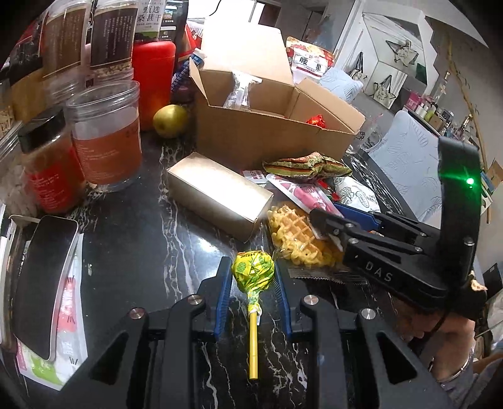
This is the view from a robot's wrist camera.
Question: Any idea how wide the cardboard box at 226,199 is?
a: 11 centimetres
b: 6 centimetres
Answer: b

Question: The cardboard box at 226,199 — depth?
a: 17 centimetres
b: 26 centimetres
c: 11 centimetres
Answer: a

